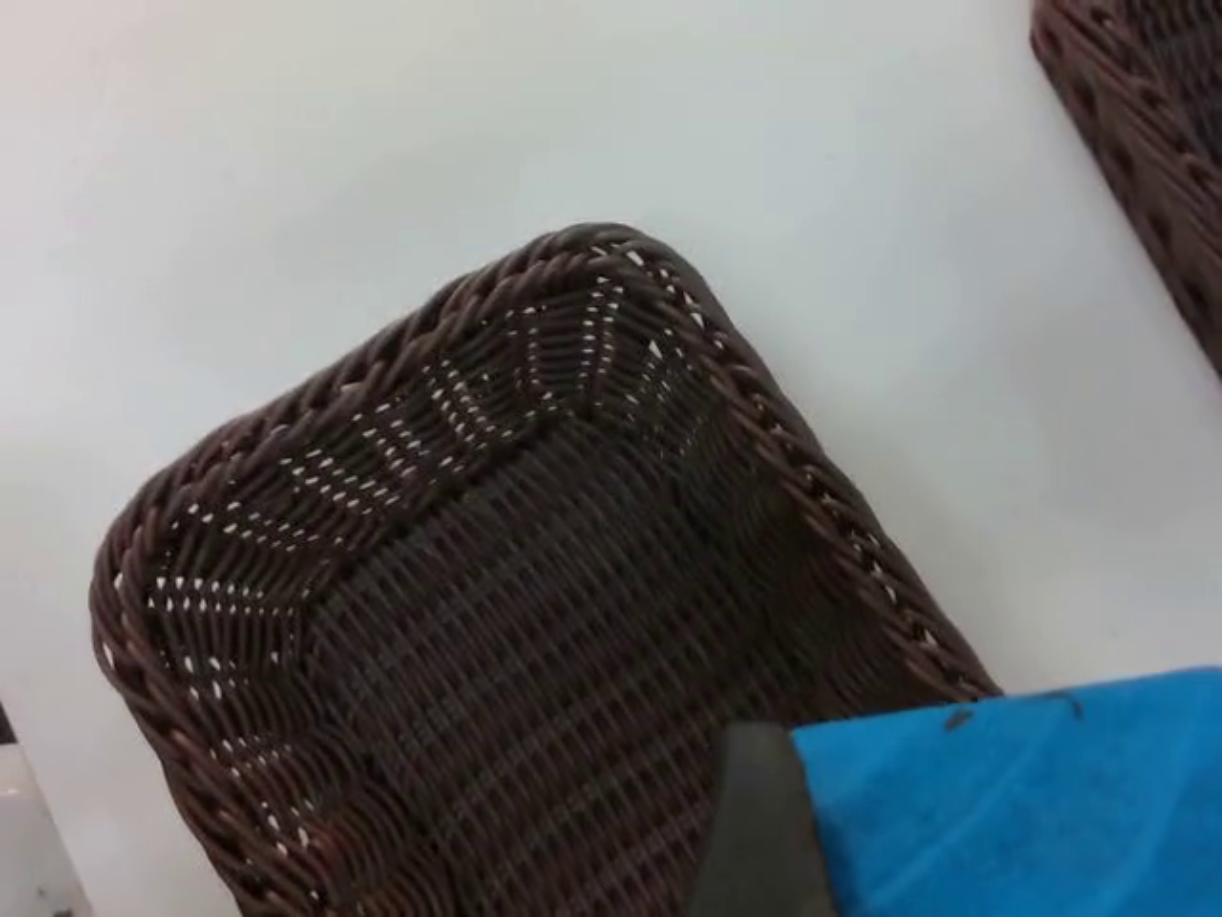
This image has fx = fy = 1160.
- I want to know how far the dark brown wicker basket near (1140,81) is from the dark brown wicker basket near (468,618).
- roughly 248mm
